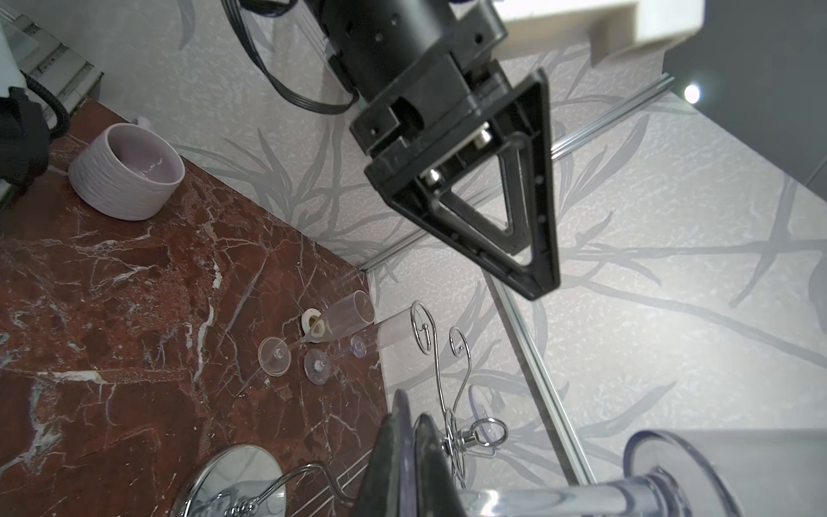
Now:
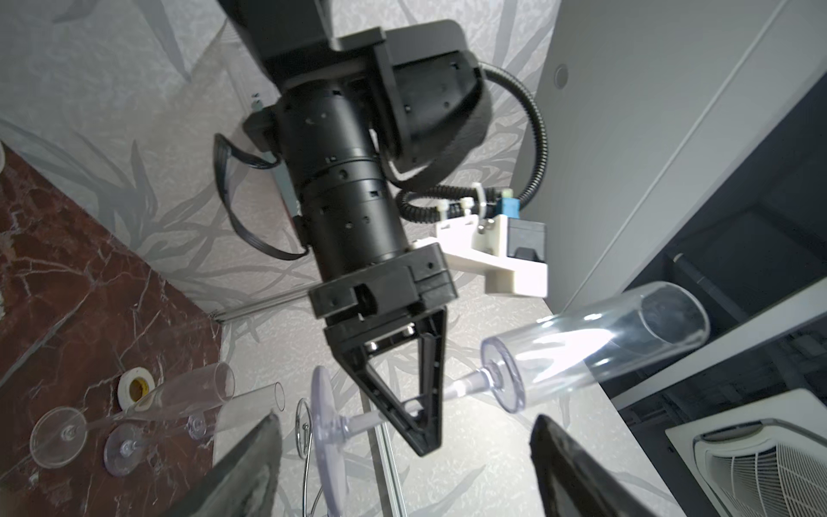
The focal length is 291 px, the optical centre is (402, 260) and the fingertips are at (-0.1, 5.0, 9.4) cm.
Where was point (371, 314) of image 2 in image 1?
[419, 131]
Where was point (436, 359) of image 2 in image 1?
[539, 173]
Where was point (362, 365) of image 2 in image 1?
[426, 206]
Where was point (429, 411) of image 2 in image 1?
[537, 247]
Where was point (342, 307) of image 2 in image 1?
[385, 133]
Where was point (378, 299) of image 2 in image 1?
[421, 111]
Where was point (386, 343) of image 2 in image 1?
[454, 167]
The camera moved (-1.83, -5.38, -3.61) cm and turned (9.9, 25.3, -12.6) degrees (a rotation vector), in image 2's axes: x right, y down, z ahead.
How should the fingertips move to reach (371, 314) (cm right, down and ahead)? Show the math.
In image 1: (419, 131)
Lens distortion: small
Corrected for the turn = (419, 131) rotated by (-9.9, -25.3, 12.6) degrees = (312, 175)
Disparity in y = 175 - 314 = -139 px
Pixels from centre = 175 - 260 = -85 px
Depth = (focal length * move down - pixels from centre * move ahead) / disparity = (291 * (-5.38) - (-85) * (-3.61)) / (-139) = (-1565.58 - 306.85) / (-139) = -1872.43 / (-139) = 13.5 cm
Right of the camera ~ -1.4 cm
Down from the camera ~ 2.3 cm
Offset = (right, down, depth) - fingertips = (-1.4, 2.3, 13.5) - (-0.1, 5.0, 9.4) = (-1.3, -2.7, 4.1) cm
Between the fingers? no
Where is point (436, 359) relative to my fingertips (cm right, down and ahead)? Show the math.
In image 1: (539, 173)
Lens distortion: small, but non-square pixels can throw off triangulation
Depth by eye ~ 16.4 cm
Right of the camera ~ 1.9 cm
Down from the camera ~ 5.3 cm
Offset = (right, down, depth) - fingertips = (1.9, 5.3, 16.4) - (-0.1, 5.0, 9.4) = (2.0, 0.3, 7.0) cm
Between the fingers? no
